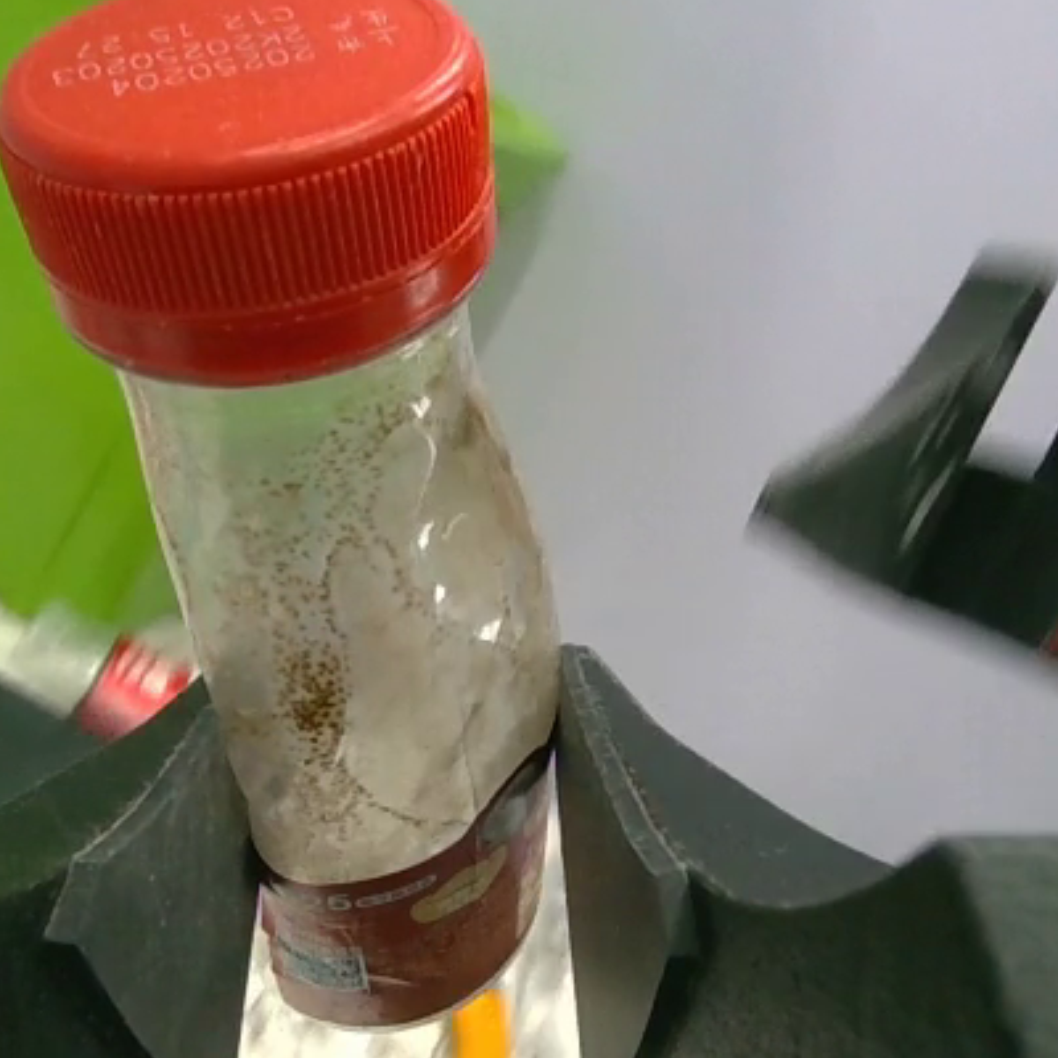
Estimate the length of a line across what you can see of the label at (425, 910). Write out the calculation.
True size ≈ 4.1 cm
Edge pixels: (277, 976), (543, 859)
Size in pixels = sqrt((543 - 277)^2 + (976 - 859)^2) = 291 px
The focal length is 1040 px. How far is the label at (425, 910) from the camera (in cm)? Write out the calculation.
Distance from the camera = focal length * true size / size in pixels = 1040 * 4.1 / 291 = 14.7 cm
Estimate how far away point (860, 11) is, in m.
0.610
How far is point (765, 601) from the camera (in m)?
0.727
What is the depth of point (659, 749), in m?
0.102
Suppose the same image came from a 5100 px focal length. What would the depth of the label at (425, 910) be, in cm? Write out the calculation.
Distance from the camera = focal length * true size / size in pixels = 5100 * 4.1 / 291 = 71.9 cm
